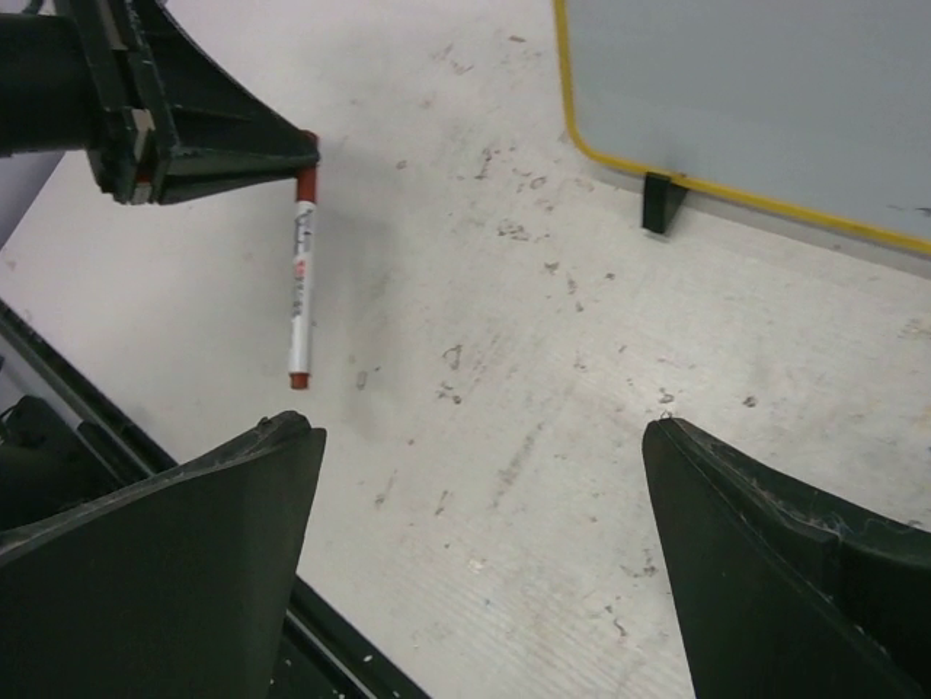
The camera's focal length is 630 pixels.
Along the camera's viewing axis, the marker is 334 mm out.
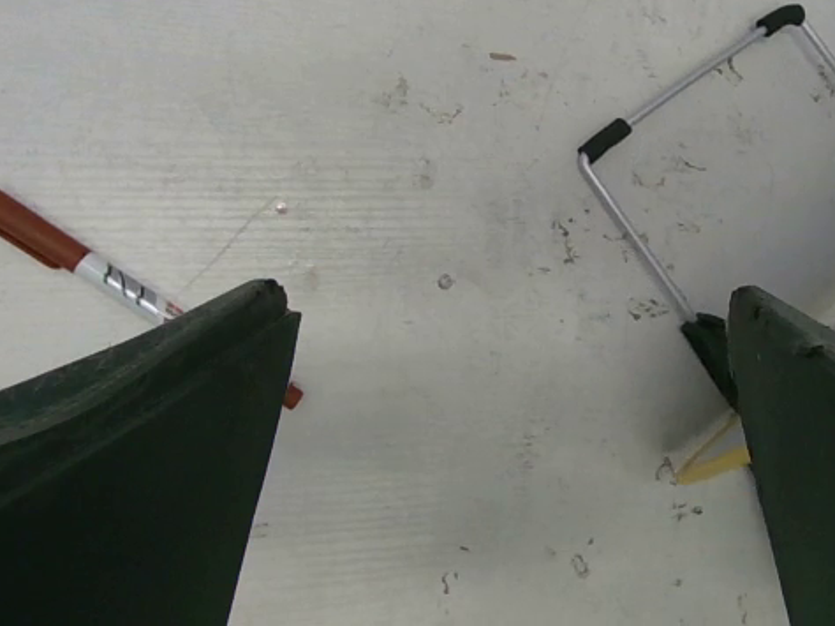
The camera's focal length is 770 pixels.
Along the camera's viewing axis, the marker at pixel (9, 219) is 286 mm out.
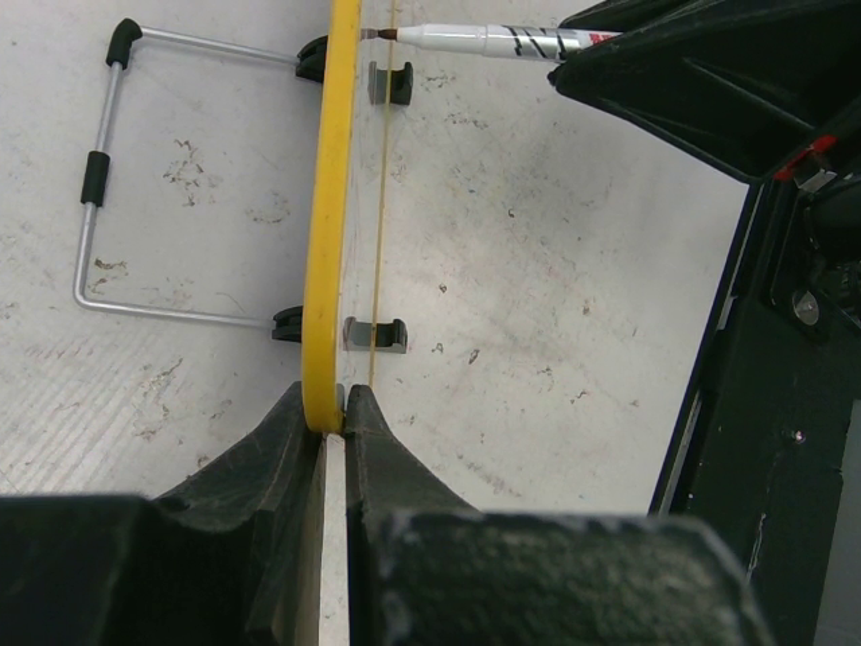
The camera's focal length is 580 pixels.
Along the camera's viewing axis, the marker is 190 mm out.
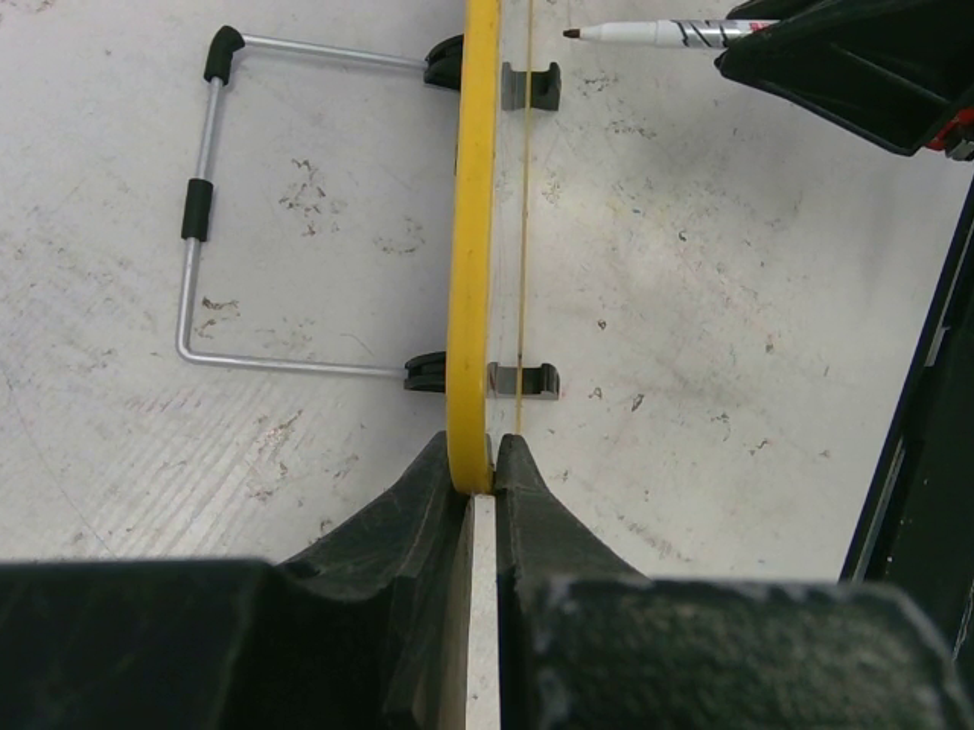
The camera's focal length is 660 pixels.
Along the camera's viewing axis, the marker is 246 mm out.
